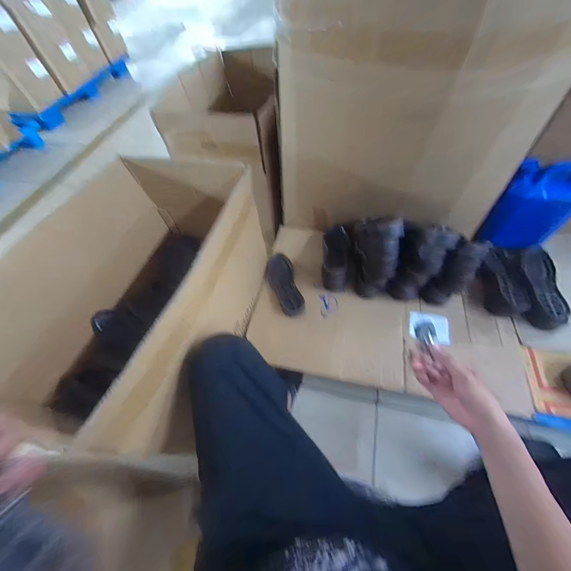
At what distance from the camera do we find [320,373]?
0.729 m

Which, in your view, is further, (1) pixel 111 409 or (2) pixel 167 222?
(2) pixel 167 222

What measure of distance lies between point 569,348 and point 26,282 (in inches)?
52.36

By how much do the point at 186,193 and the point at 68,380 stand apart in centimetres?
66.1

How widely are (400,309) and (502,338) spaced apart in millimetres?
260

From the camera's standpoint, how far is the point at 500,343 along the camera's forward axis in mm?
677

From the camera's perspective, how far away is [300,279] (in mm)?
874

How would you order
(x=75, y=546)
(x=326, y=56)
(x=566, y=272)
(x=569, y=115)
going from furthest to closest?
(x=566, y=272)
(x=569, y=115)
(x=326, y=56)
(x=75, y=546)

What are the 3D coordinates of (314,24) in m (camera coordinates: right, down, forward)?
(0.057, -0.501, 0.491)

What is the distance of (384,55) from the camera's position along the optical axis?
1.574 feet

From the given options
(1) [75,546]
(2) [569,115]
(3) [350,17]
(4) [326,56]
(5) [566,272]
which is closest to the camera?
(1) [75,546]

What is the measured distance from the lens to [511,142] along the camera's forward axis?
25.47 inches

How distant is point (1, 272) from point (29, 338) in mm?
151

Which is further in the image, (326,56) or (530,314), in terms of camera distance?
(530,314)

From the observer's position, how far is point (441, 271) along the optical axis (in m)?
0.650

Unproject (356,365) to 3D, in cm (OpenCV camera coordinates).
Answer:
(19.0, 21.4, 68.4)

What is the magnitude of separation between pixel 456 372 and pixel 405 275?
0.384 m

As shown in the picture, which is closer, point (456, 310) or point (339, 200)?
point (456, 310)

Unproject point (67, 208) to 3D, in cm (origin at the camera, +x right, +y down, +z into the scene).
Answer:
(-54.2, -19.2, 63.5)

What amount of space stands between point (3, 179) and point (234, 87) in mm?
1784

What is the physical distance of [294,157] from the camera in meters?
0.741

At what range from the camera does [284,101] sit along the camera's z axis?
0.640 metres

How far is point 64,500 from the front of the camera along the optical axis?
1.257 feet
